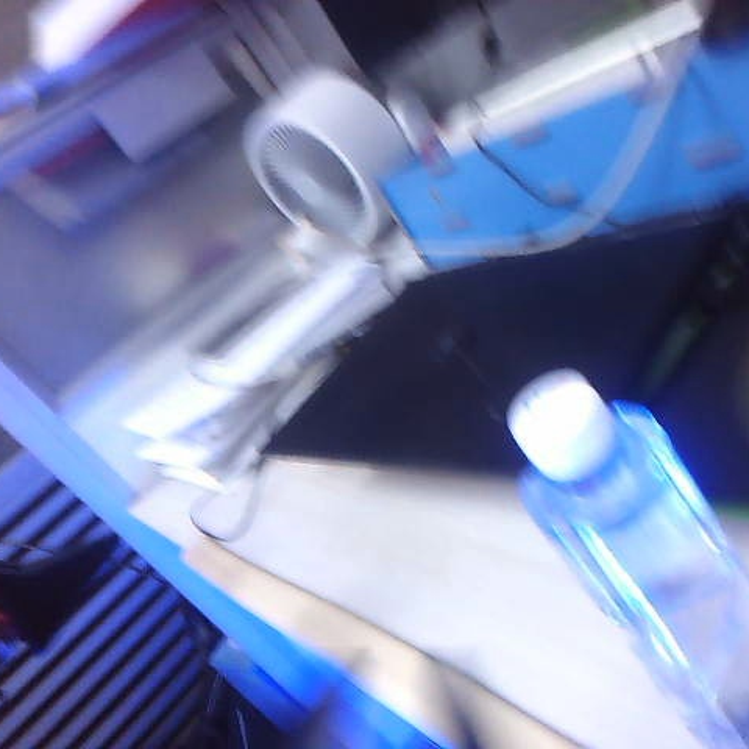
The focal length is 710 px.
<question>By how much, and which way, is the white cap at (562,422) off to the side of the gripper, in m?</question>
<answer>right 0.040 meters</answer>
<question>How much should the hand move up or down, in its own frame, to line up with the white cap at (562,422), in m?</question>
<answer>down 0.054 meters</answer>
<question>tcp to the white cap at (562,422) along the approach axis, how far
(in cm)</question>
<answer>12.9 centimeters</answer>
